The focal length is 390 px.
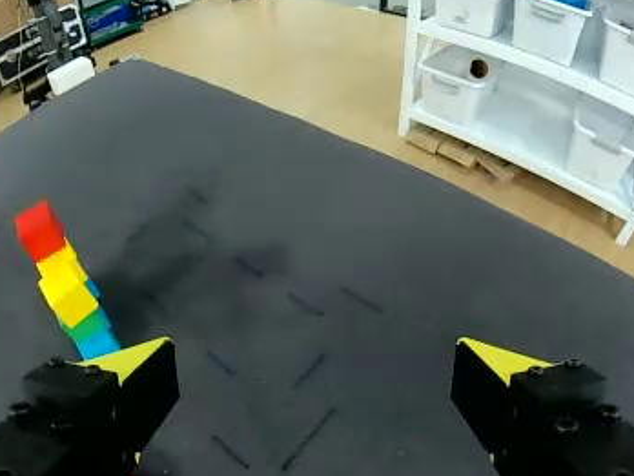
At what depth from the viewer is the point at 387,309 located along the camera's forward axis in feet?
1.035

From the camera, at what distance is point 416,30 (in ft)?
4.313

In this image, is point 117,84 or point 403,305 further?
point 117,84

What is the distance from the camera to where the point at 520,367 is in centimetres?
8.3

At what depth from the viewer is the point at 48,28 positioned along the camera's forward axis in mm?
1874

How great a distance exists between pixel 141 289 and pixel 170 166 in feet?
0.607

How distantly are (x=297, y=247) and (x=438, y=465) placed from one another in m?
0.229

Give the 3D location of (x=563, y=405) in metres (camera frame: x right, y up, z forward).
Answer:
(0.050, -0.036, 0.062)

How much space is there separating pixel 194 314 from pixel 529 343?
0.286 meters

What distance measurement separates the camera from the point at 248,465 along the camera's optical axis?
23.3 centimetres

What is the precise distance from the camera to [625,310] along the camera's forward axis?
284 millimetres

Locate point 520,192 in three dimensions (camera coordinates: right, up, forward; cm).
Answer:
(83.2, 17.7, 142.1)

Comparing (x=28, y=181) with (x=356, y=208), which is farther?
(x=28, y=181)

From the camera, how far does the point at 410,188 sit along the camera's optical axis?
0.410m

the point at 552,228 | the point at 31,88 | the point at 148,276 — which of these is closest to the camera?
the point at 148,276

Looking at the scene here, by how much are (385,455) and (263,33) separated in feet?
9.953

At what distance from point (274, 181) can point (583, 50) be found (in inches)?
54.37

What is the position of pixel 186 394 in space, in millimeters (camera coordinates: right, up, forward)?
(-101, -122, 270)

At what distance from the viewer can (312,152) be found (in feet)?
1.511

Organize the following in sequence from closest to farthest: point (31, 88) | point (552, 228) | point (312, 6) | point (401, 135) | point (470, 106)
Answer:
point (552, 228)
point (470, 106)
point (401, 135)
point (31, 88)
point (312, 6)

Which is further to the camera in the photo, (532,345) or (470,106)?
(470,106)

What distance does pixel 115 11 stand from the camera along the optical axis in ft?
9.298

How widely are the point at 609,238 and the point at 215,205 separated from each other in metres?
1.511
